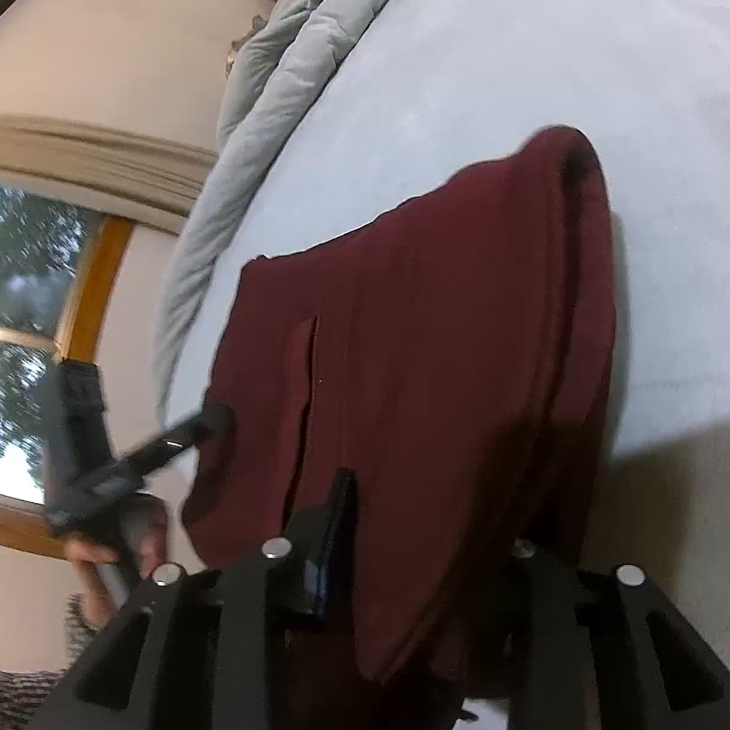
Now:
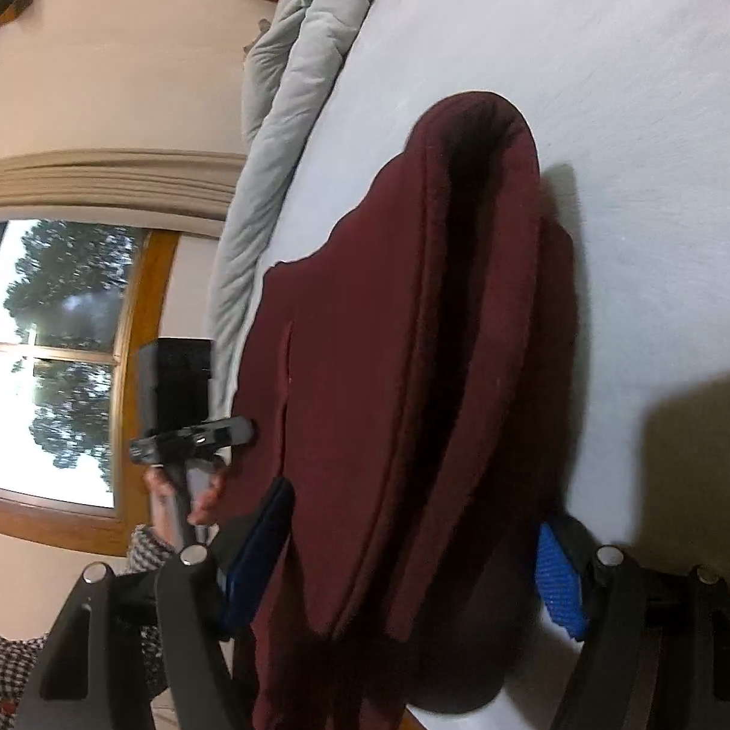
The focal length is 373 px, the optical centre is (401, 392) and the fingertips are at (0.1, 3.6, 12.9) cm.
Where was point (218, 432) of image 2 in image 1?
[195, 429]
